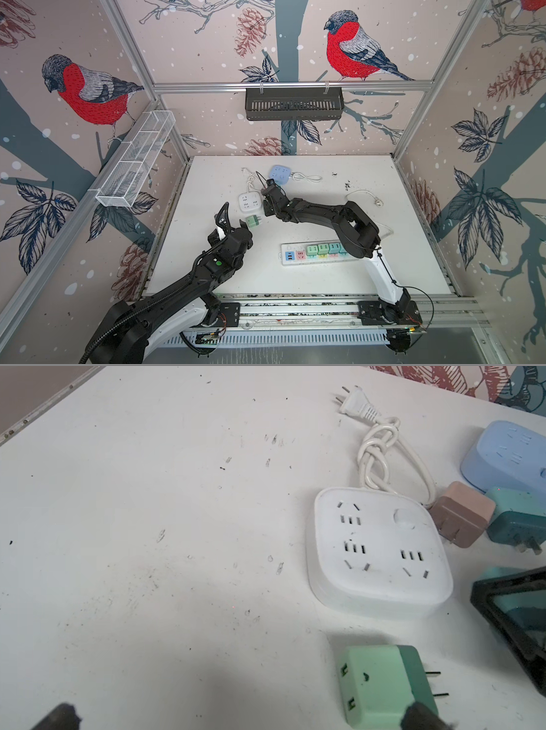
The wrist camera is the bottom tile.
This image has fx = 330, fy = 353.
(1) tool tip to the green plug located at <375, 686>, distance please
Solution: 12.9 cm
